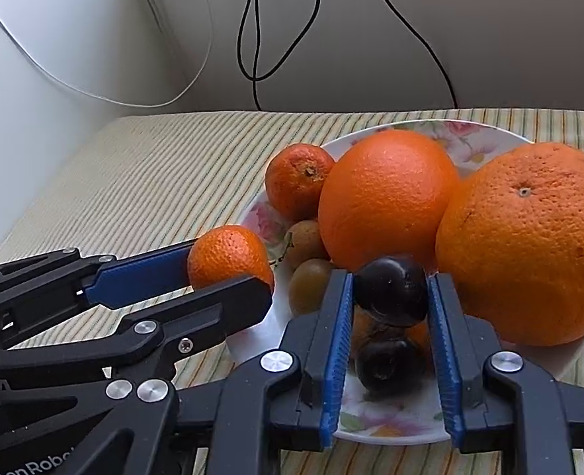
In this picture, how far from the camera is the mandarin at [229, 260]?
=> 0.148 meters
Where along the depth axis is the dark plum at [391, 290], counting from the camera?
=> 0.114 meters
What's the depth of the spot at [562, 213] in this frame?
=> 0.096 meters
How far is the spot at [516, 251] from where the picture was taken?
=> 0.102 meters
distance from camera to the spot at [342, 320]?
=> 0.099 meters
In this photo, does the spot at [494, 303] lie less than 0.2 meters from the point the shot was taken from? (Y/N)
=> Y
